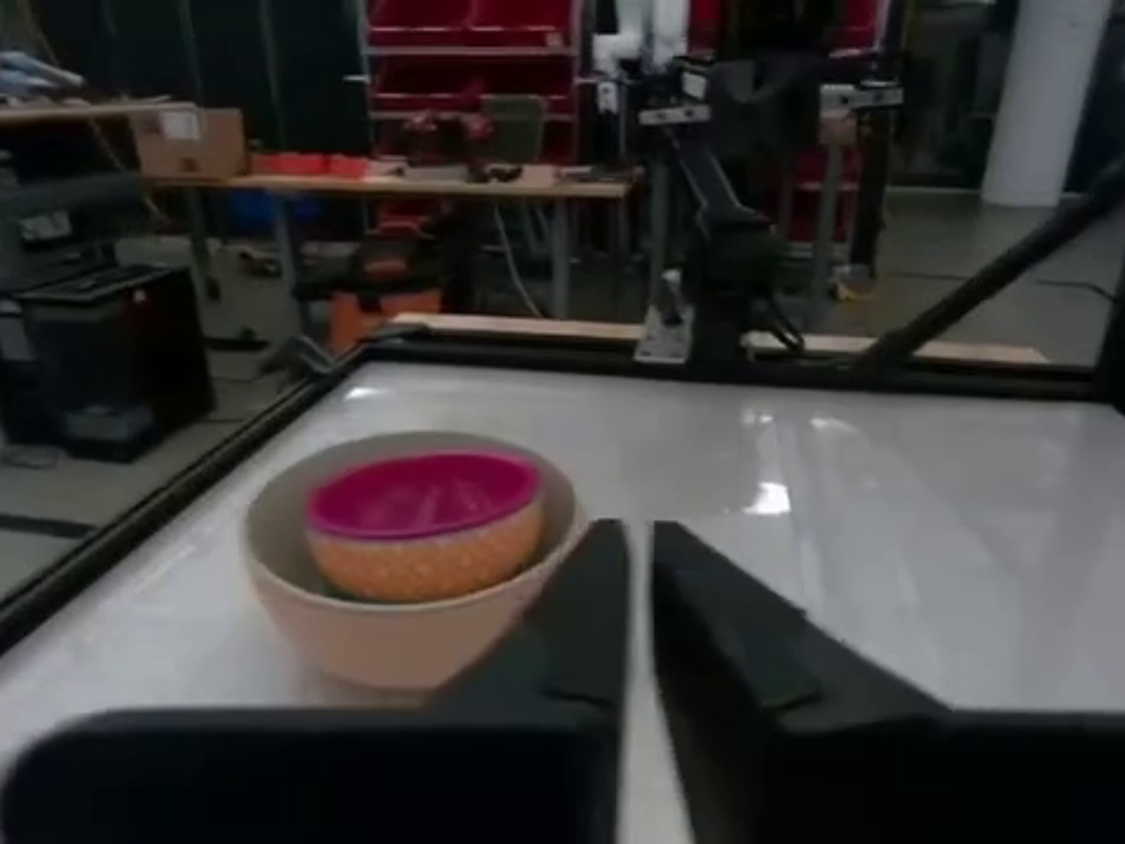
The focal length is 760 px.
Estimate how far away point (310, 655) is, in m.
0.351
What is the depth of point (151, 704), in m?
0.364
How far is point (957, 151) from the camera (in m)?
4.818
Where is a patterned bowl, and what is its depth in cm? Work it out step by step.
Position in the image: (425, 523)
Endpoints: (308, 527), (540, 527)
Span in the image = 540 - 308 = 232 px
Actual span ≈ 11.1 cm
Depth = focal length · actual span / span in the image = 760 · 11.1 / 232 = 36.4 cm
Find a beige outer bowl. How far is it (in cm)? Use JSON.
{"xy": [387, 645], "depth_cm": 33.4}
